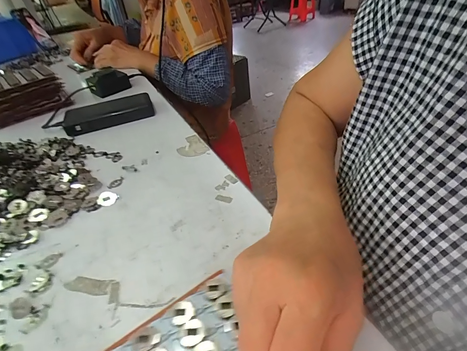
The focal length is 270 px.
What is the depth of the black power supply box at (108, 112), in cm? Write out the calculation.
Edges: (61, 125), (151, 102)
Actual size ≈ 17.2 cm
Size in the image = √((151 - 61)² + (125 - 102)²) = 93 px
Depth = focal length · actual size / size in the image = 270 · 17.2 / 93 = 49.9 cm
